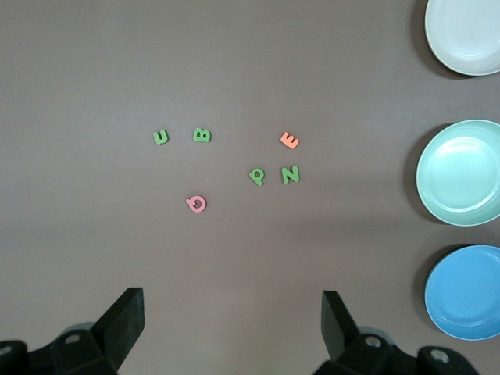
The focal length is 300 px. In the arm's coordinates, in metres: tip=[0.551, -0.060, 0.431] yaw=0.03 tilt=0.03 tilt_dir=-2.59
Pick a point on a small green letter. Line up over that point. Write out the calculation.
Small green letter: pixel (258, 175)
Spot straight below the gripper: (253, 199)
Error right in the picture ~ 0.008 m
Error up in the picture ~ 0.048 m
Picture right, in the arm's axes = (cos(yaw), sin(yaw)) = (cos(0.03), sin(0.03)) = (1.000, 0.030)
Picture up, in the arm's axes = (-sin(yaw), cos(yaw)) = (-0.030, 1.000)
Move = error right * picture right + error up * picture up = 0.008 * (1.000, 0.030) + 0.048 * (-0.030, 1.000) = (0.007, 0.048) m
New position = tip + move = (0.551, -0.060) + (0.007, 0.048) = (0.558, -0.012) m
Length of the move = sqrt(0.007**2 + 0.048**2) = 0.049 m
Lined up already (within 0.02 m)? 0.049 >= 0.02, so no
